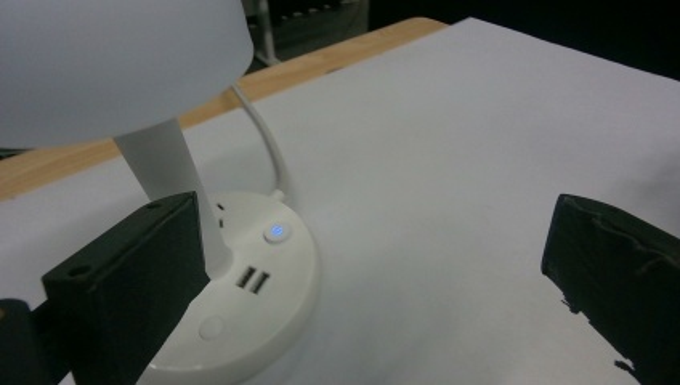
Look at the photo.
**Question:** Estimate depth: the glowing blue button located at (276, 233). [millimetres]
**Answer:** About 208 millimetres.

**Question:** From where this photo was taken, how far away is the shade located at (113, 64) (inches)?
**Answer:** The depth is 3.3 inches.

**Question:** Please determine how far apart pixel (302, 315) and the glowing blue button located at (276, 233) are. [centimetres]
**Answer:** Roughly 5.1 centimetres.

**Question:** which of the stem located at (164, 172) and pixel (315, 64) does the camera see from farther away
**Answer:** I think pixel (315, 64).

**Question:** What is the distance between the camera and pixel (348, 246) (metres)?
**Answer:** Somewhere near 0.239 metres.

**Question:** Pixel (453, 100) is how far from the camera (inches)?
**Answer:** Close to 14.6 inches.

